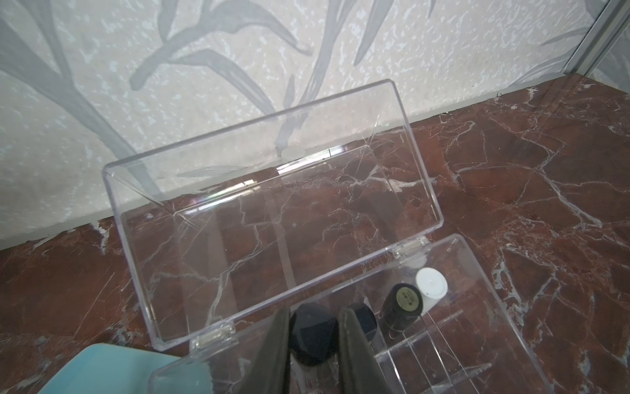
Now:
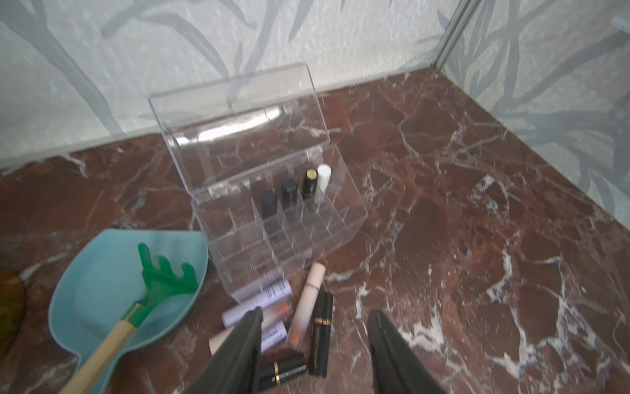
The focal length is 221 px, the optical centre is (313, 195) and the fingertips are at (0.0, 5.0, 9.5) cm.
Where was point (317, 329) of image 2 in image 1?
out of view
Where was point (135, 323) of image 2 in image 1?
out of view
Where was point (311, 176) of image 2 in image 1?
[409, 305]
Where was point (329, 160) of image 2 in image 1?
[439, 257]
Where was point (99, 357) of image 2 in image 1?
out of view
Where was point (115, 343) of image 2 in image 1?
out of view
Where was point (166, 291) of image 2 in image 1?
out of view
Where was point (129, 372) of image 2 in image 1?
out of view
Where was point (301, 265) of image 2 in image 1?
out of view
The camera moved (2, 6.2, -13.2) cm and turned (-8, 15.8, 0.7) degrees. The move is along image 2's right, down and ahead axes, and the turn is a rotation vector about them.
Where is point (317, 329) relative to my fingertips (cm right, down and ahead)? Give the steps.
In image 1: out of view, so can't triangulate
Estimated depth: about 25.2 cm
Right of the camera: about 0.4 cm
Down from the camera: about 14.2 cm
From the fingertips = (right, down, depth) - fingertips = (0.4, 14.2, 25.2) - (0.0, 5.0, 9.5) = (0.4, 9.2, 15.7) cm
Would the fingertips close on that exact spot? no
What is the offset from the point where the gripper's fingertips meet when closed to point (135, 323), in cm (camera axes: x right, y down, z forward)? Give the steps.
In image 1: out of view, so can't triangulate
Estimated depth: about 22.1 cm
Right of the camera: about -17.9 cm
Down from the camera: about 12.0 cm
From the fingertips = (right, down, depth) - fingertips = (-17.9, 12.0, 22.1) - (0.0, 5.0, 9.5) = (-17.9, 7.0, 12.6) cm
Would the fingertips close on that exact spot? no
